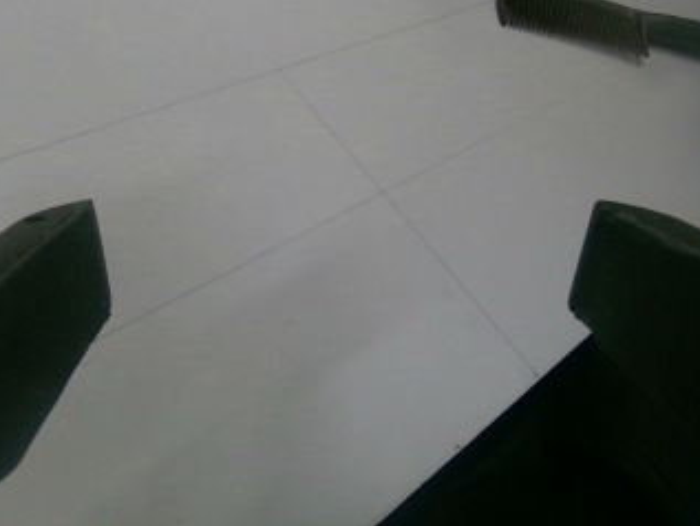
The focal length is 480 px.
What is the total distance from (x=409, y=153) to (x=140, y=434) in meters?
0.181

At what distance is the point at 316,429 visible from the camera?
173 millimetres

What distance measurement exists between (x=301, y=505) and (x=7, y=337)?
0.413ft

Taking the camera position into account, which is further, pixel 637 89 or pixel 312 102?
pixel 637 89

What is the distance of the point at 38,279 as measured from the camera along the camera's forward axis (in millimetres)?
66

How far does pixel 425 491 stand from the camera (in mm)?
173

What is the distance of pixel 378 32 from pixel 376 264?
0.164m

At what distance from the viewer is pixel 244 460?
0.527 feet

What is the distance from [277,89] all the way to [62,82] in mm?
104

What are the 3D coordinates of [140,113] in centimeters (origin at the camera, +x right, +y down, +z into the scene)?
(-10.0, -7.1, 22.0)

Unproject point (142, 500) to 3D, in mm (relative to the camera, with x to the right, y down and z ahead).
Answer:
(-66, 75, 146)

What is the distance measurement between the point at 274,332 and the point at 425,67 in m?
0.193

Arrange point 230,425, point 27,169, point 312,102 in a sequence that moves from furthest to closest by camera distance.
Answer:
1. point 312,102
2. point 27,169
3. point 230,425

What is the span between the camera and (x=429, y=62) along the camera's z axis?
293mm

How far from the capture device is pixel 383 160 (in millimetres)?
246

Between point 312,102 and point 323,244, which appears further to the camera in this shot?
point 312,102

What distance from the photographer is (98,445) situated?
150 mm

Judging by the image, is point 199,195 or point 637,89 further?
point 637,89

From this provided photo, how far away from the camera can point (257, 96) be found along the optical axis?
0.803 ft

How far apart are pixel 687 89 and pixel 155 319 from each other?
1.246 ft

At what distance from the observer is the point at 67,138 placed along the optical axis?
20.3 cm

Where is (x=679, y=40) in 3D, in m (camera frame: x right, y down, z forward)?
(0.234, -0.159, 0.361)

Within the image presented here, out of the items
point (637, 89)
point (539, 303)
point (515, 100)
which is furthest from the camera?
point (637, 89)
